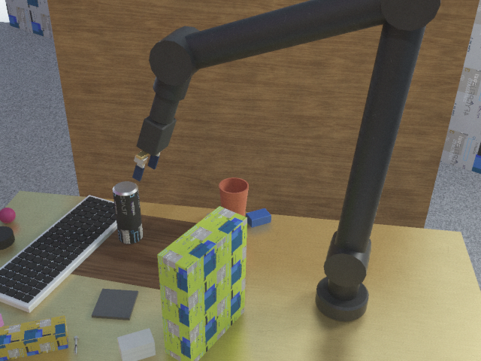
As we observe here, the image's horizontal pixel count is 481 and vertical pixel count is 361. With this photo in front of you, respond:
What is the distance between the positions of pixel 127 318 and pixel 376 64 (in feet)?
2.041

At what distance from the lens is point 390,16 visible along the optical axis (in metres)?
0.724

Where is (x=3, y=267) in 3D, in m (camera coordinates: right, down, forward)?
(-0.478, 0.175, 1.106)

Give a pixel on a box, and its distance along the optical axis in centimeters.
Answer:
(203, 283), 86.2 centimeters

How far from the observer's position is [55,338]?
0.934 meters

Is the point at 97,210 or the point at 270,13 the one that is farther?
the point at 97,210

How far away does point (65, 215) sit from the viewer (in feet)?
4.132

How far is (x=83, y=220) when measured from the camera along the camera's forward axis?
123.9cm

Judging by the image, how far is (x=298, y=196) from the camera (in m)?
1.666

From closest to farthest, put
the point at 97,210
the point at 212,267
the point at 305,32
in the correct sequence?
the point at 305,32, the point at 212,267, the point at 97,210

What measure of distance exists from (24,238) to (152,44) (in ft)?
1.999

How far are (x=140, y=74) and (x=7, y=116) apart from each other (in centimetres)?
270.3

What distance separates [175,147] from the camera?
1.633m

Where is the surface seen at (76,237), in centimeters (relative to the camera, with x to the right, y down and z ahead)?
(-35.5, 12.3, 118.8)

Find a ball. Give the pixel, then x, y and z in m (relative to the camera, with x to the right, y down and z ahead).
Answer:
(7, 215), at (-0.524, 0.078, 1.232)

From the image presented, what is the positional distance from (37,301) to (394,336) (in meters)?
0.663

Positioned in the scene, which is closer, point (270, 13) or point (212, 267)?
point (270, 13)

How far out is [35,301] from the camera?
1.028 meters

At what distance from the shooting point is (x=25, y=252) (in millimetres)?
1147
